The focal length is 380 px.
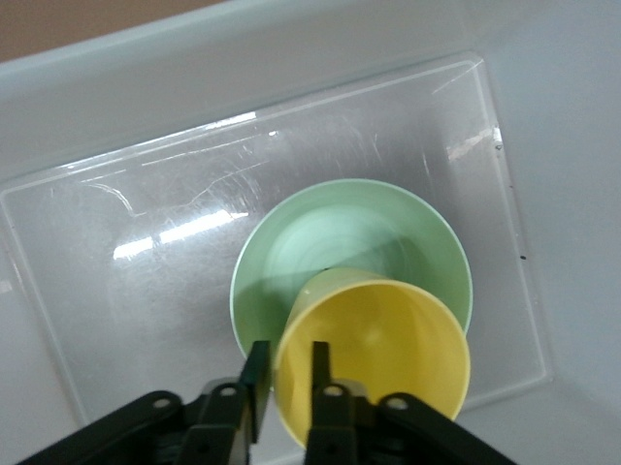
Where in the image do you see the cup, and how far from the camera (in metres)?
[388, 359], 0.201 metres

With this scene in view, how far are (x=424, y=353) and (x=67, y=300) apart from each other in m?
0.205

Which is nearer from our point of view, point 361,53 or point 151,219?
point 361,53

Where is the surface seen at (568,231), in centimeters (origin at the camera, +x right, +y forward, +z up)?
(14.0, 20.5, 0.3)

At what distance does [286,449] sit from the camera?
24.1 cm

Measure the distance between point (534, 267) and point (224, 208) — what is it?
0.196 metres

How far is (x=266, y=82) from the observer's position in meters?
0.186

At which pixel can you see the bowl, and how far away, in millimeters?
(340, 237), 230 millimeters

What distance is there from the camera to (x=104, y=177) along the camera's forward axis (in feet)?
0.714

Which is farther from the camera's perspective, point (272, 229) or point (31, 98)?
point (272, 229)

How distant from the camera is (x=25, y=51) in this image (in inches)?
8.29

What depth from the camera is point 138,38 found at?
0.388 ft

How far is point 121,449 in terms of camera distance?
9.4 cm

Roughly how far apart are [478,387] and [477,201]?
4.77 inches

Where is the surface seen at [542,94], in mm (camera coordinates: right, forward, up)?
(121, 196, 75)

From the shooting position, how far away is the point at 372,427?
4.26 inches

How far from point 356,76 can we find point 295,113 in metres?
0.041

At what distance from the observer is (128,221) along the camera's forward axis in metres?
0.221

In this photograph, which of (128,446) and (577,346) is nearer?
(128,446)
